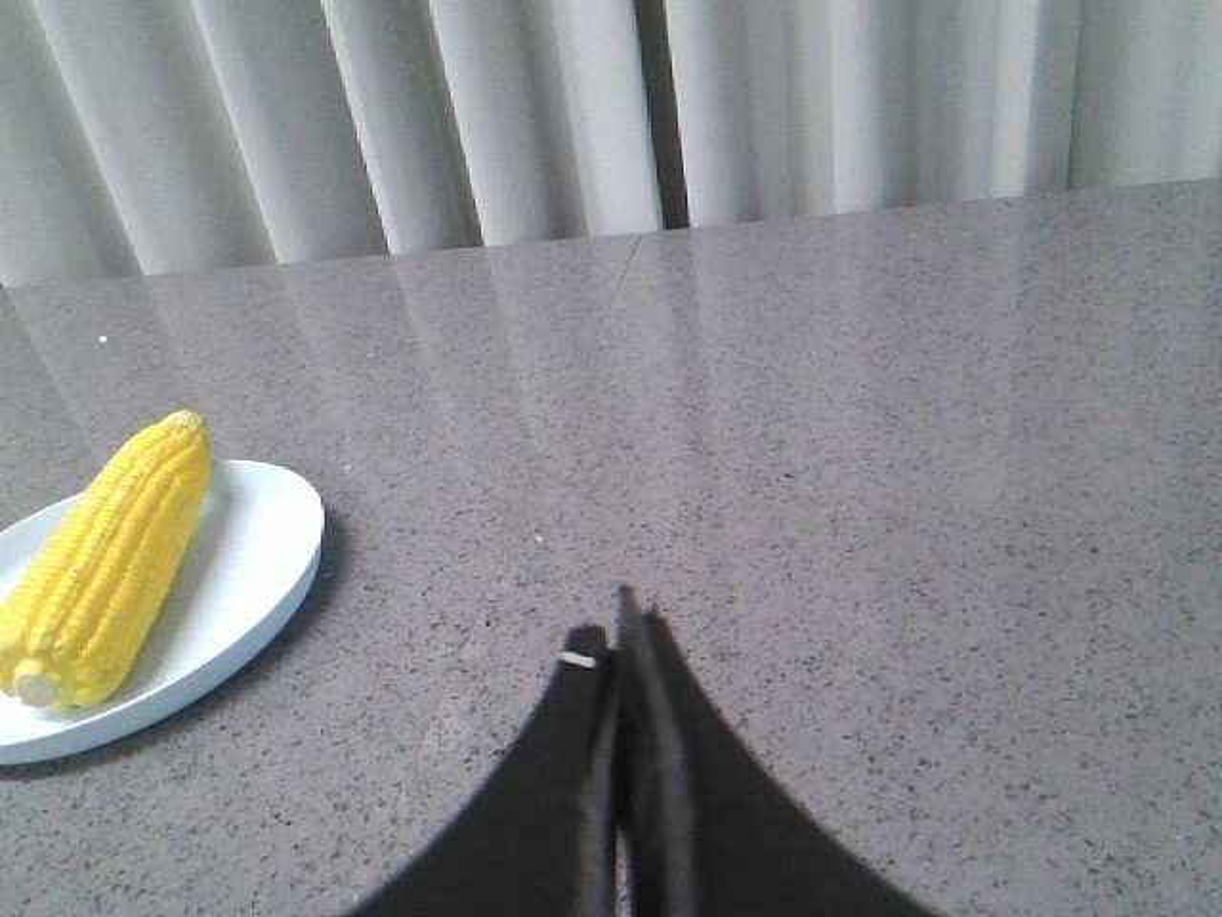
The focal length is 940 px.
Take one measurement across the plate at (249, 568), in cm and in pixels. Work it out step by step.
True span: about 15.5 cm
Edges: (51, 758), (307, 482)
Span in the image = sqrt((307 - 51)^2 + (758 - 482)^2) = 376 px
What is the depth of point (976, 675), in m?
0.316
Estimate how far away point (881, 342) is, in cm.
53.2
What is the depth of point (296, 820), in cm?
30.9
